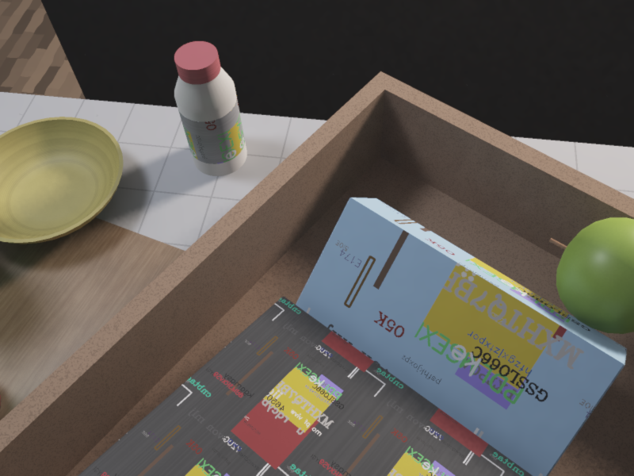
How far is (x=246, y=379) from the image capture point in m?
0.339

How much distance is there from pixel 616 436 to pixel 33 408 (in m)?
0.331

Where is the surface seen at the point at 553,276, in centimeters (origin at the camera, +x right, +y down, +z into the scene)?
(16.5, 2.7, 44.5)

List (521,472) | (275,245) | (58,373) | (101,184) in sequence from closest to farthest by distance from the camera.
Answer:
(521,472), (58,373), (275,245), (101,184)

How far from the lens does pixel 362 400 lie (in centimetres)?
33.7

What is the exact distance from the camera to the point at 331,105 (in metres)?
0.770

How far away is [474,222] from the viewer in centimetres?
47.3

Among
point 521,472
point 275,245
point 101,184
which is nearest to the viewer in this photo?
point 521,472

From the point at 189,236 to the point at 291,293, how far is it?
9.5cm

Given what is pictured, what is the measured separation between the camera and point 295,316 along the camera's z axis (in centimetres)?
37.0

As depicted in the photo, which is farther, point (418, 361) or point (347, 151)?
point (347, 151)

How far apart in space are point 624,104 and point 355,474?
0.568 m

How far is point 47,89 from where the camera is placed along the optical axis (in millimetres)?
1818

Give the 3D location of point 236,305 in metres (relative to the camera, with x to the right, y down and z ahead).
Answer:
(-0.056, 0.046, 0.441)

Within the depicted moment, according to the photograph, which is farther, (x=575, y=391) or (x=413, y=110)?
(x=413, y=110)

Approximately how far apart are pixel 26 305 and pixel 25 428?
0.148 m

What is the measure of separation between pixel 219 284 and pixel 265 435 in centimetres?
11.9

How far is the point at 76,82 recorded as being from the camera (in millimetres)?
1830

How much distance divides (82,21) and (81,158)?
28.2 centimetres

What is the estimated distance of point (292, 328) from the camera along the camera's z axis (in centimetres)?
36.4

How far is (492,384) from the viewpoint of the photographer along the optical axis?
0.341 m

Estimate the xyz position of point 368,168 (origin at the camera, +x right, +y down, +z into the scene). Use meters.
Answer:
(0.041, -0.055, 0.506)

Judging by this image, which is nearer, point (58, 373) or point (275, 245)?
point (58, 373)
